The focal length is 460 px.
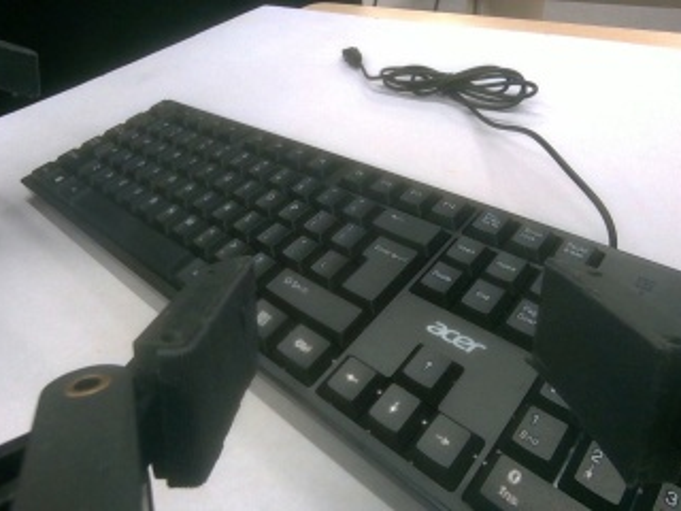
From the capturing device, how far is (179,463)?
69 millimetres

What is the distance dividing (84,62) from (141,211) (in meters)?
0.39

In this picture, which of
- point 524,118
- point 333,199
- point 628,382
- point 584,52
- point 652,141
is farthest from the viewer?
point 584,52

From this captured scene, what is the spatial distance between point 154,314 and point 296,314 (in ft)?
0.27

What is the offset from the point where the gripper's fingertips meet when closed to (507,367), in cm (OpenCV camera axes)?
(4.5, 3.2, 4.6)

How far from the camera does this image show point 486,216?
212mm

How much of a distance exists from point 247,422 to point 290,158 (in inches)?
6.20

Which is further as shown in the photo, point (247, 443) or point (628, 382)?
point (247, 443)

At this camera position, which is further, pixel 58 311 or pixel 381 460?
pixel 58 311

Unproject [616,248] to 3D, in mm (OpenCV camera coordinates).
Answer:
(125, -3, 205)

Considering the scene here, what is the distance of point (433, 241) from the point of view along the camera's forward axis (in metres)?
0.21

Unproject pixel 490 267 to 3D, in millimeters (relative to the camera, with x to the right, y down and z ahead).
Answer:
(62, 5, 189)

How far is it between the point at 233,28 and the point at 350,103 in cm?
29.8

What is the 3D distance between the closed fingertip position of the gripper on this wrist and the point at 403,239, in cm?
10.2

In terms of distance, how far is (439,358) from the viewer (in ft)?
0.54

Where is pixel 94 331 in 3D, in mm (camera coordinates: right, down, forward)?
(-120, 37, 229)

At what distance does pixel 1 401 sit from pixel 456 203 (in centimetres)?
22.4

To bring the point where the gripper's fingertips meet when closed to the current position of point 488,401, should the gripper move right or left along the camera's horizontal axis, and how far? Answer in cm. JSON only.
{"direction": "right", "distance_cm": 3.6}

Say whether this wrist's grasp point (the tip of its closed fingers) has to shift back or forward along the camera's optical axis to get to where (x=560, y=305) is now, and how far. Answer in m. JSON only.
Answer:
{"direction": "back", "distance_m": 0.024}

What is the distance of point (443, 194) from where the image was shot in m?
0.23

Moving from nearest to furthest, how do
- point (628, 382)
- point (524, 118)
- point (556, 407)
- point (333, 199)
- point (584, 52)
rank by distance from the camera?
point (628, 382) < point (556, 407) < point (333, 199) < point (524, 118) < point (584, 52)

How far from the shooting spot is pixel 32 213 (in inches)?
12.60

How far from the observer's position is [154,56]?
0.55m

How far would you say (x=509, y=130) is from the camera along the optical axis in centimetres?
30.3

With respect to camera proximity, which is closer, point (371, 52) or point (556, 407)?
point (556, 407)

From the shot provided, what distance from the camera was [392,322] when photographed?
0.18 meters

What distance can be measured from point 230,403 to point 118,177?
0.26 m
